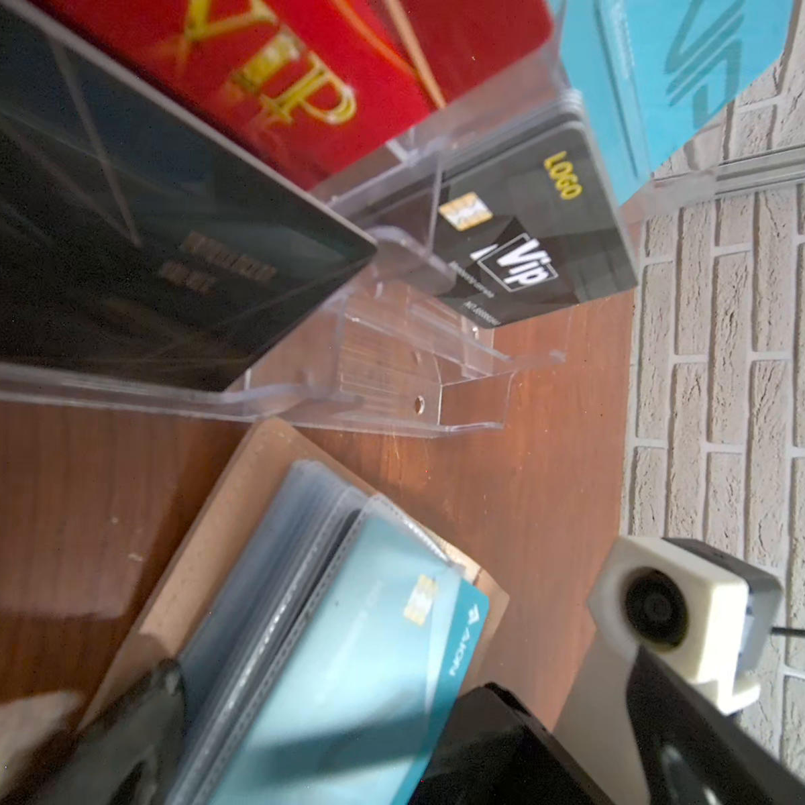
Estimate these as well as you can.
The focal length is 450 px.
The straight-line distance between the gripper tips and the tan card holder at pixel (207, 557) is 5 cm.
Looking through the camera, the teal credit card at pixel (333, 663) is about 10 cm away.
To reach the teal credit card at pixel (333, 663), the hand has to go left.
